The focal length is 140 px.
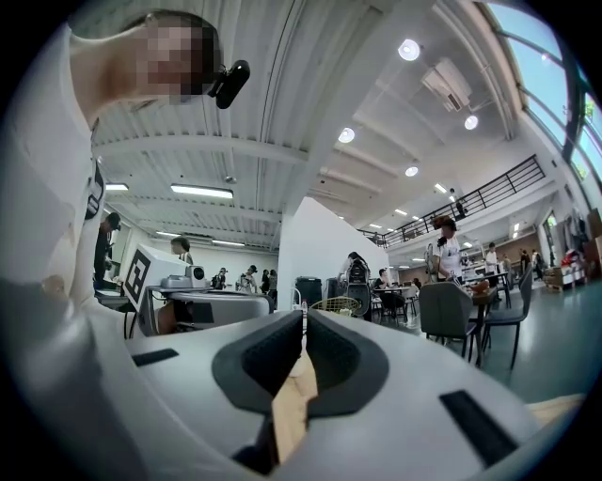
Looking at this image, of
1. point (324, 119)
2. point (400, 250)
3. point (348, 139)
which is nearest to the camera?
point (324, 119)

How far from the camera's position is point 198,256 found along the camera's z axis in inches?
170.09

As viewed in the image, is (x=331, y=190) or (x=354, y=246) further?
(x=331, y=190)

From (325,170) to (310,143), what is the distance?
14.180ft

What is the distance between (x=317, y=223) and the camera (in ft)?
12.830

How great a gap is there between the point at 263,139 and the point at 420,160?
6732 mm

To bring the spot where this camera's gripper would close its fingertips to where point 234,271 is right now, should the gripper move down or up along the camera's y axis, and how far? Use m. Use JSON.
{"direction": "down", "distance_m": 1.029}

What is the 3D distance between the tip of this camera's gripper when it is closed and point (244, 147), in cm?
209.9

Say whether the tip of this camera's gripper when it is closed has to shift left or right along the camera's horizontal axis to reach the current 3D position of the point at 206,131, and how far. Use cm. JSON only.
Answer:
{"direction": "left", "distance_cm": 131.0}

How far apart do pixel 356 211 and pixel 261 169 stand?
5951 millimetres

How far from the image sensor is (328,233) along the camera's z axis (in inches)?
157.97

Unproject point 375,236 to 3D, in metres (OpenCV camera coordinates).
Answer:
(3.485, -0.185, 6.422)

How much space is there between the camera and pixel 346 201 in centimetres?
704.9

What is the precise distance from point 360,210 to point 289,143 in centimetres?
603.4

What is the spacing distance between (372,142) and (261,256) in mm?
5904

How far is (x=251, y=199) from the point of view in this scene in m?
3.003

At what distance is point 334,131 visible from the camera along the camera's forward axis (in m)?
1.303

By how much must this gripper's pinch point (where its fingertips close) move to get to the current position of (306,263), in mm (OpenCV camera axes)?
(72, 519, 3314)

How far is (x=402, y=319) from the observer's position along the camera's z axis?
2.786 meters

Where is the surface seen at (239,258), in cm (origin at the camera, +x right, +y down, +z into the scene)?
(-227.0, 66.5, 475.4)

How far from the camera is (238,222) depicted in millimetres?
3956

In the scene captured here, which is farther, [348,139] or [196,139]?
[348,139]

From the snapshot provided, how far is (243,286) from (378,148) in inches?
260.72

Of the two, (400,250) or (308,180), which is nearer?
(308,180)

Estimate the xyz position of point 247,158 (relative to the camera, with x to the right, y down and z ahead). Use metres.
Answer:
(-0.869, -1.280, 1.956)

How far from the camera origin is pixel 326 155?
5.381ft

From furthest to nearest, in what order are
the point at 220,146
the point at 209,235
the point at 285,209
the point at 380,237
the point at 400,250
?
the point at 380,237, the point at 400,250, the point at 209,235, the point at 285,209, the point at 220,146
